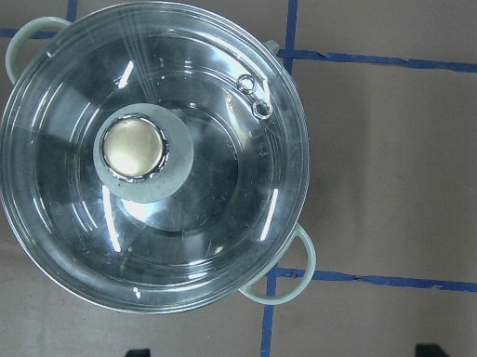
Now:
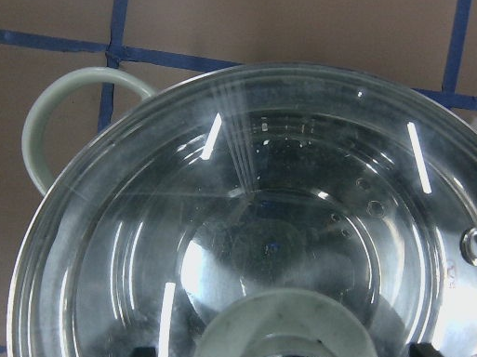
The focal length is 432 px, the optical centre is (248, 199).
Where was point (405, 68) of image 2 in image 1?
[260, 35]
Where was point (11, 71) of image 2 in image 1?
[1, 54]
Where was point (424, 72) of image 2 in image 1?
[272, 37]
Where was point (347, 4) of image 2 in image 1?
out of view
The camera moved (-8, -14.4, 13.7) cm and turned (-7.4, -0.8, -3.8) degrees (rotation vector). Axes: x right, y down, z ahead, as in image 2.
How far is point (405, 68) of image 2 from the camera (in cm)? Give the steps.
In image 1: (260, 35)
Lens distortion: small
With the camera's turn undone = (260, 35) rotated by (7.4, 0.8, 3.8) degrees = (280, -31)
Parallax in x = 280 − 405 = -125 px
Pixels from centre = 280 − 248 = 32 px
Depth = (focal length × move right − pixels from centre × move ahead) ÷ parallax = (432 × (-8) − 32 × 13.7) ÷ (-125) = (-3456 − 438.4) ÷ (-125) = -3894.4 ÷ (-125) = 31.2 cm
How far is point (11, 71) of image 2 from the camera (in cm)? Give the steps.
In image 1: (1, 54)
Lens distortion: small
With the camera's turn undone = (1, 54) rotated by (7.4, 0.8, 3.8) degrees = (8, -27)
Parallax in y = -27 − 71 = -98 px
Pixels from centre = -27 − 199 = -226 px
Depth = (focal length × move down − pixels from centre × move ahead) ÷ parallax = (432 × (-14.4) − (-226) × 13.7) ÷ (-98) = (-6220.8 − (-3096.2)) ÷ (-98) = -3124.6 ÷ (-98) = 31.9 cm
